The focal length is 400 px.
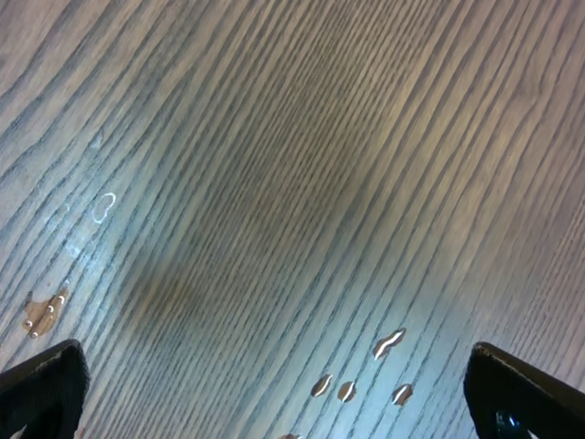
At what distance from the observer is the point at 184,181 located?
0.175 meters

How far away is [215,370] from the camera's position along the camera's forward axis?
18.0 cm

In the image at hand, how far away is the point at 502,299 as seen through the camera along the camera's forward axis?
0.210m

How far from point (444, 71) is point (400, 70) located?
24 mm

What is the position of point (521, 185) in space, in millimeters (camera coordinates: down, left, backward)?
(-18, -119, -211)

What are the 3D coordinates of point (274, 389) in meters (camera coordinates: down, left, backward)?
(0.080, 0.008, -0.186)

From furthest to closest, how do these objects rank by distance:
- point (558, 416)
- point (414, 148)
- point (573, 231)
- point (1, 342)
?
point (573, 231) → point (414, 148) → point (1, 342) → point (558, 416)

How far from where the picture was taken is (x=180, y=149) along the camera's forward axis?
6.85 inches

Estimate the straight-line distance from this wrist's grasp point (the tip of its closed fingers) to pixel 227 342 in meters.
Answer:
0.092

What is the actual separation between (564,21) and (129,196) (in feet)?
0.788

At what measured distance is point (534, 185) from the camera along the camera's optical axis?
21.3 cm

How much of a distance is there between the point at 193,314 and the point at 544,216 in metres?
0.188

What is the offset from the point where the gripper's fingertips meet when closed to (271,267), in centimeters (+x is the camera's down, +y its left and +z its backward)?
(-1.2, 0.5, -8.9)

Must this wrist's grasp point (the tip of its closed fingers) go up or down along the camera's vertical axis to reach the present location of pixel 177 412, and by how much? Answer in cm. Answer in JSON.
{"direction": "down", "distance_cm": 5.3}

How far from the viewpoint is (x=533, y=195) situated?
21.3cm

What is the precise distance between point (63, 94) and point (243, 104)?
0.252 feet

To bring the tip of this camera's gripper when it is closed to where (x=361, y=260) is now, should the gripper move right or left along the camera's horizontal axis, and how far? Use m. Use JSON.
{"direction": "right", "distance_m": 0.038}

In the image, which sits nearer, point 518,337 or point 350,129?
point 350,129

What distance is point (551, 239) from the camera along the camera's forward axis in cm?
21.6

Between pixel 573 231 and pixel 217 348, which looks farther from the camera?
pixel 573 231

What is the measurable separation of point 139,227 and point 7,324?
6.8 centimetres

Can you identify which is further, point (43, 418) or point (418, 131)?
point (418, 131)

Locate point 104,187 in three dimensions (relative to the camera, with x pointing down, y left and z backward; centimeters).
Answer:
(-1.4, 8.2, -16.8)

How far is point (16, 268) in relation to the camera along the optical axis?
161mm

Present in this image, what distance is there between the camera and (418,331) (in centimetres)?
20.1

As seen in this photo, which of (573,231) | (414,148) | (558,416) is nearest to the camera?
(558,416)

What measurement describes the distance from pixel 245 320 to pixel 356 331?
5.4cm
